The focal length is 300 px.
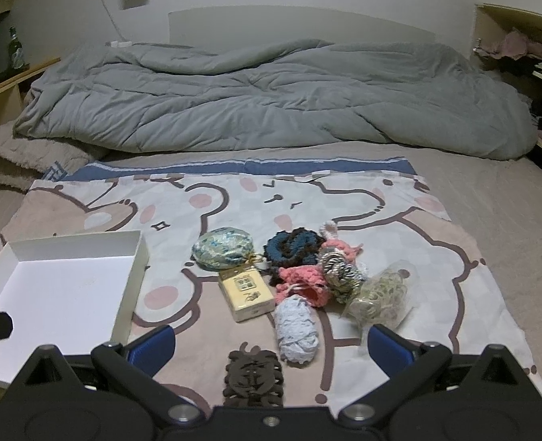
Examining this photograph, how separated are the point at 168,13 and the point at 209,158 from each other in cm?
80.4

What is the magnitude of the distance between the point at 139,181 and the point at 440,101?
0.946 meters

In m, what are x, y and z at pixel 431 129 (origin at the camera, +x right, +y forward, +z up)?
(0.477, 0.781, 0.286)

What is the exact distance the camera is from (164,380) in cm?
28.5

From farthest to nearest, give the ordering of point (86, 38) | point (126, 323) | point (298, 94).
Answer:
1. point (86, 38)
2. point (298, 94)
3. point (126, 323)

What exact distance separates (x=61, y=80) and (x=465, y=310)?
1.194 m

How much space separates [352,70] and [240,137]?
501 millimetres

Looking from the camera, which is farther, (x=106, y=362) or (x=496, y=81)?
(x=496, y=81)

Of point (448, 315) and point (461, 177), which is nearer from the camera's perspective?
point (448, 315)

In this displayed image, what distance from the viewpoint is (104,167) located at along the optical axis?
0.653 metres

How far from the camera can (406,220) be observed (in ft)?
1.642

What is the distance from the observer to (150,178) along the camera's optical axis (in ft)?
1.988

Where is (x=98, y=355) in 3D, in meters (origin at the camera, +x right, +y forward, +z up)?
(-0.052, 0.071, -0.038)

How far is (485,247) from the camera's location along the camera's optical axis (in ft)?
1.555

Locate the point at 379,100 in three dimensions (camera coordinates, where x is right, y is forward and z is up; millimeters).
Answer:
(315, 794, 360)

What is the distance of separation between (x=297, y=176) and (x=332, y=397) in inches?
17.83

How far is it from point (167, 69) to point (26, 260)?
0.764 m

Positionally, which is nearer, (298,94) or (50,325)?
(50,325)

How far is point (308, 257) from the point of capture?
0.398 meters

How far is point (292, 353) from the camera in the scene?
298 millimetres

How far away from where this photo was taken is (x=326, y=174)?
627 mm

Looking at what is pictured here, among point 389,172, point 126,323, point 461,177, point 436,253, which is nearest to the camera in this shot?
point 126,323

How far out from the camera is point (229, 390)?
25.1cm
